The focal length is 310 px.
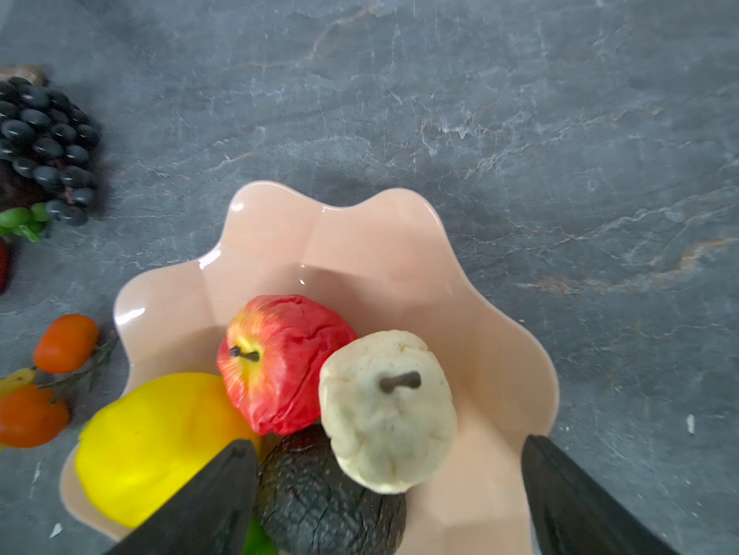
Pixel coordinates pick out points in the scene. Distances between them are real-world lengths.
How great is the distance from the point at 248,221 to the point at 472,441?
0.176 metres

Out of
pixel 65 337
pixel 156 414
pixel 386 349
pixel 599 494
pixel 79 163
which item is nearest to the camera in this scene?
pixel 599 494

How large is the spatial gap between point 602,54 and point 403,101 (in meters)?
0.147

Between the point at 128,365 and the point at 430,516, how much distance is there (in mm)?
258

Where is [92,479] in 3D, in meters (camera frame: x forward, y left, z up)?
(0.151, 0.126, -0.087)

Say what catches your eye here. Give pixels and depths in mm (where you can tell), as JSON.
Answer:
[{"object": "lemon", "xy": [146, 446], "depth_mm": 150}, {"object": "pear", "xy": [387, 409]}]

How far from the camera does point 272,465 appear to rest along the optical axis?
165 millimetres

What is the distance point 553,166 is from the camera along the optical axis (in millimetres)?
207

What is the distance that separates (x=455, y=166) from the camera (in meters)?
0.226

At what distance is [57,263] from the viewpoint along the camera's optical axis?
1.035ft

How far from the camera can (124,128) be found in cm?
33.1

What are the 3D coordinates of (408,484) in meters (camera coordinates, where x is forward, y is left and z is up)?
(0.126, -0.016, -0.079)

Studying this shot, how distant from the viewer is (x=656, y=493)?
15.8cm

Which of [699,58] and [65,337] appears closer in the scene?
[699,58]

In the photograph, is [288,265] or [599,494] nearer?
[599,494]

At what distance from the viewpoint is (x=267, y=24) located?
30.9 centimetres

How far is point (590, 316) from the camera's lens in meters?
0.183

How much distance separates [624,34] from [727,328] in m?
0.198
